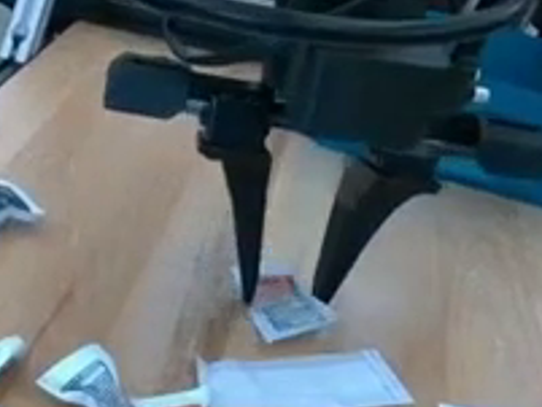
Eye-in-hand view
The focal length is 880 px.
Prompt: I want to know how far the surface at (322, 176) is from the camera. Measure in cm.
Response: 52.9 cm.

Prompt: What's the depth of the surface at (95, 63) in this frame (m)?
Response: 0.611 m.

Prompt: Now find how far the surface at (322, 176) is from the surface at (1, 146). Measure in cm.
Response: 18.5 cm.

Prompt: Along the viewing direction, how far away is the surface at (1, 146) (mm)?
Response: 474 mm.

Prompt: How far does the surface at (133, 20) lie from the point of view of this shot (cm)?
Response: 67.8 cm.

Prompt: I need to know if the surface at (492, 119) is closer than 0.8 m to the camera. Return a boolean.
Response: True

